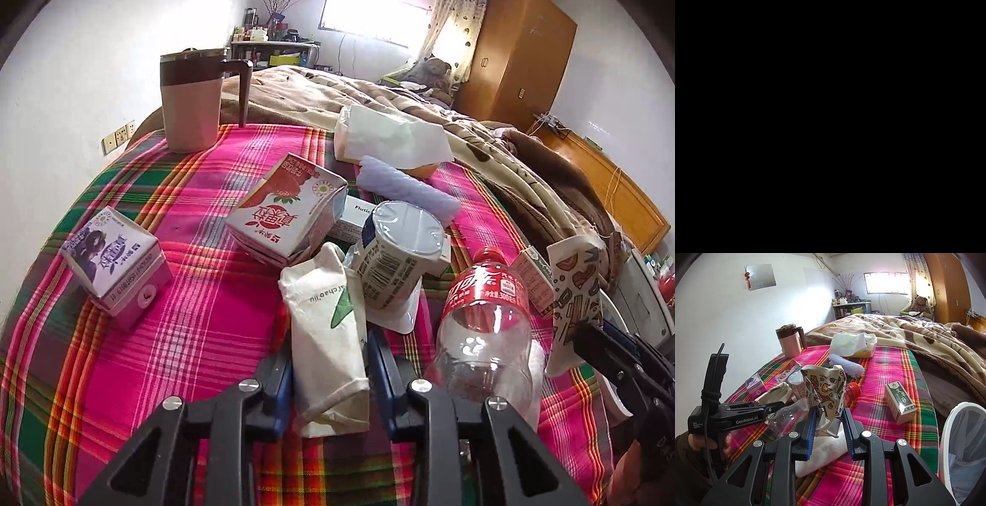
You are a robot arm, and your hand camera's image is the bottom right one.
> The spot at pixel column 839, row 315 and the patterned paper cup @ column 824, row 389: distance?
255.7 centimetres.
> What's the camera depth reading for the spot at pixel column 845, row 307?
213.3 centimetres.
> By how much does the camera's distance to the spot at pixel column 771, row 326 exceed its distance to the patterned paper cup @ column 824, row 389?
108.5 centimetres.
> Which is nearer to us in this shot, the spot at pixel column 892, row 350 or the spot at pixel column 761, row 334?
The spot at pixel column 892, row 350.
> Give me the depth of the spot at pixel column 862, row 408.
20.3 centimetres.
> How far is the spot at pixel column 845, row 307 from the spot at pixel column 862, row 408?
253.9 centimetres.
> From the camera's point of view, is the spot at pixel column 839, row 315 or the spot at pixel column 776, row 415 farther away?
The spot at pixel column 839, row 315.
